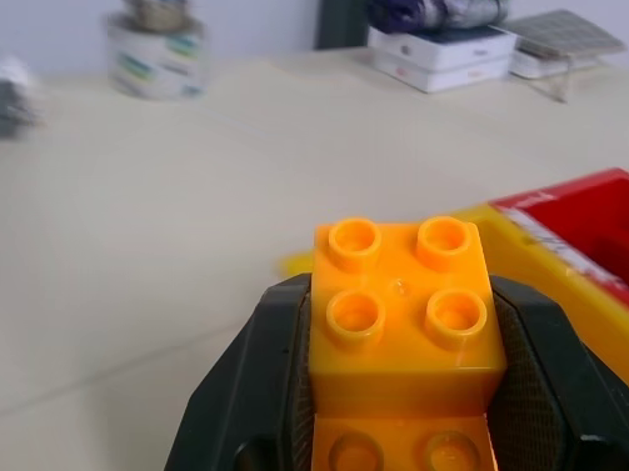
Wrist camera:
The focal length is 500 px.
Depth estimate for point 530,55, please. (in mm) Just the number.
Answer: 646
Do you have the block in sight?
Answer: Yes.
